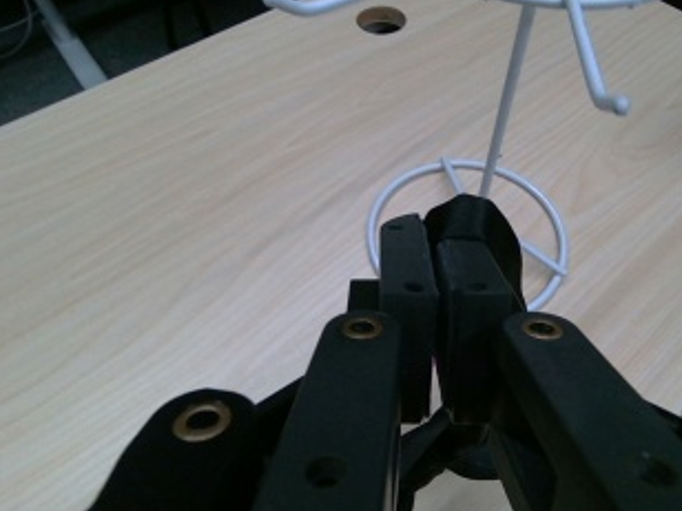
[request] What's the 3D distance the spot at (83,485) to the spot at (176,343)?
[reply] 85 millimeters.
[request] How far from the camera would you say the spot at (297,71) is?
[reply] 441 millimeters.
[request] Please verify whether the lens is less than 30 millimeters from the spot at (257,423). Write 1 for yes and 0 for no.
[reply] 0
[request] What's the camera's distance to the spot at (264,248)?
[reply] 337 millimeters.
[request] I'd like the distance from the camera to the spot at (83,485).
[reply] 264 millimeters.
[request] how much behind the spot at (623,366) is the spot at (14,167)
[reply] 125 millimeters.
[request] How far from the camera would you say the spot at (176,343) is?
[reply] 304 millimeters.
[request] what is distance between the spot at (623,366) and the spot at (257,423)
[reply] 278 millimeters.
